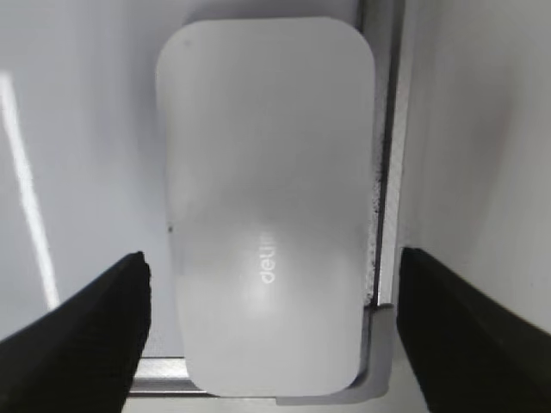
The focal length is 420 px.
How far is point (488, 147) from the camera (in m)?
0.16
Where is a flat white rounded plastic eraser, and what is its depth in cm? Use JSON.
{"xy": [267, 207], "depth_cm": 13.3}
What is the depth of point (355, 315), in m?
0.14
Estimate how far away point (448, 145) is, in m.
0.16
